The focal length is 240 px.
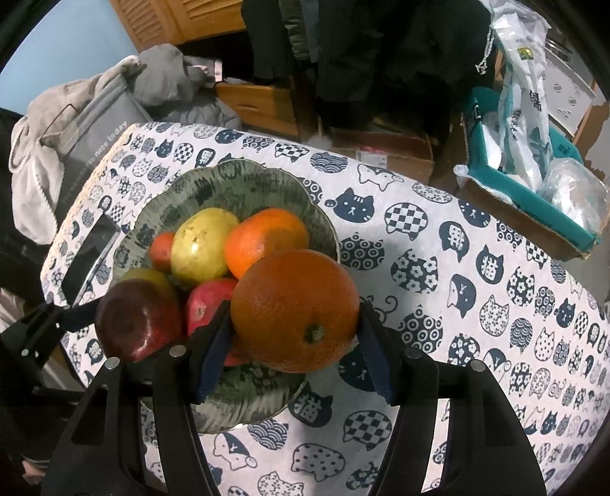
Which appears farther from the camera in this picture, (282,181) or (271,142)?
(271,142)

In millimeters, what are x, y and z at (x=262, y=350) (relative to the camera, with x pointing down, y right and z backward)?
(44, -14, -93)

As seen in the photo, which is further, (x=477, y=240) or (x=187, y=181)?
(x=187, y=181)

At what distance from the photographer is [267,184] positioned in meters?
0.24

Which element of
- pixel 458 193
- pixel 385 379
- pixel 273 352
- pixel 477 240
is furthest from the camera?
pixel 458 193

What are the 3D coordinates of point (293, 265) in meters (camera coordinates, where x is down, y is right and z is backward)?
(0.008, 0.000, -0.099)

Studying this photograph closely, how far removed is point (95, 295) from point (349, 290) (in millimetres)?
356

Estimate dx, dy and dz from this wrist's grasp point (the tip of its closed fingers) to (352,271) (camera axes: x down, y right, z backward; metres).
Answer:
(-0.016, 0.047, -0.064)

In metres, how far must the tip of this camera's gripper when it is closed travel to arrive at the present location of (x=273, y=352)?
0.04

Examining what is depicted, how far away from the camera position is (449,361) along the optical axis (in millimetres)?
145

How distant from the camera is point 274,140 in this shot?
0.883 feet

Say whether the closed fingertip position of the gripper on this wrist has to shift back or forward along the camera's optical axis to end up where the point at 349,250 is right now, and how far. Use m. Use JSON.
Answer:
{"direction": "forward", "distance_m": 0.073}

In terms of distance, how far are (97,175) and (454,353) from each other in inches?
24.00

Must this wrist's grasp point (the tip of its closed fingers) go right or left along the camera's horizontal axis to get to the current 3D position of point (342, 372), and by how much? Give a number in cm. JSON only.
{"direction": "right", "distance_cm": 3.5}

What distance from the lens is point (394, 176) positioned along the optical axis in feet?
0.71

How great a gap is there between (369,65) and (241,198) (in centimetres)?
32.3

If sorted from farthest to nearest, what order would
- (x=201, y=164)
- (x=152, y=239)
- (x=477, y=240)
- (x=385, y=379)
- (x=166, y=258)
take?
1. (x=201, y=164)
2. (x=152, y=239)
3. (x=166, y=258)
4. (x=477, y=240)
5. (x=385, y=379)

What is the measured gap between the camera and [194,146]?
0.30m

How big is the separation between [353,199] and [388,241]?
2.18 inches

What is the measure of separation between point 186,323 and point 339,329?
0.389ft

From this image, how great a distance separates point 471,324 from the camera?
0.16 meters

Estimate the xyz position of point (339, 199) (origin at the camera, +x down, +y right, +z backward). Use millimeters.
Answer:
(-46, 44, -225)

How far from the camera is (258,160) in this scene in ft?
0.84

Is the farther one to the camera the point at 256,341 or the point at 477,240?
the point at 477,240

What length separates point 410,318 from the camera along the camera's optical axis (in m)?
0.16

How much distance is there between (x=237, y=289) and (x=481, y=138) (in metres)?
0.39

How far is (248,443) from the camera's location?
15.0cm
